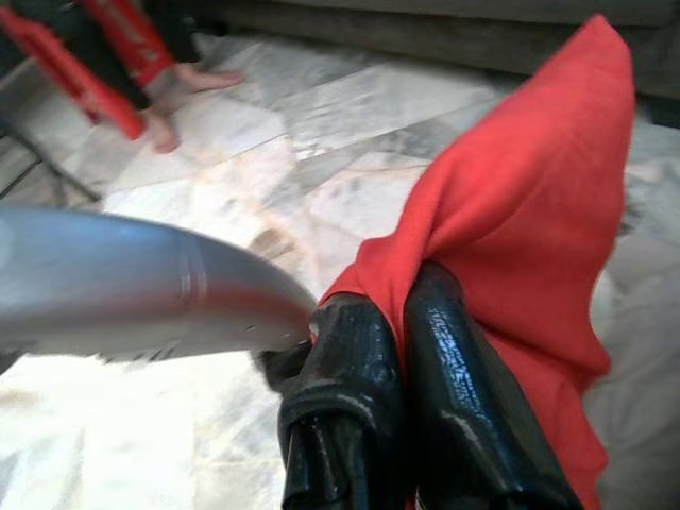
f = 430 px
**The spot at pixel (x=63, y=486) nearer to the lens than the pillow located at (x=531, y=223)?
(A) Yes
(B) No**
(B) No

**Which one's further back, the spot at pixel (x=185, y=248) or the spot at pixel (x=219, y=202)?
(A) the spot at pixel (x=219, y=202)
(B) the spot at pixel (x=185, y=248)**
(A) the spot at pixel (x=219, y=202)

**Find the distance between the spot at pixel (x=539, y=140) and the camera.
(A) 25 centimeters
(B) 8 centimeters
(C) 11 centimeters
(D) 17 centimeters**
(C) 11 centimeters

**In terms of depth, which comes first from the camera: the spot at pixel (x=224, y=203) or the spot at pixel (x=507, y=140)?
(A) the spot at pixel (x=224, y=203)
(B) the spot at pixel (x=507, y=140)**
(B) the spot at pixel (x=507, y=140)

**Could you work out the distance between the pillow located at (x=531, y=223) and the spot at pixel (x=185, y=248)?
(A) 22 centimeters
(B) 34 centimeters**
(A) 22 centimeters

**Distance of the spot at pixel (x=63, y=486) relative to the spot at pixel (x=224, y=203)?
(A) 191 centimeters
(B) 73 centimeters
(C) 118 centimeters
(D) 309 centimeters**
(B) 73 centimeters

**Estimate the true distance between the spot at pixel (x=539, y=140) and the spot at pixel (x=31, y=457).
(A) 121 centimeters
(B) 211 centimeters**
(A) 121 centimeters

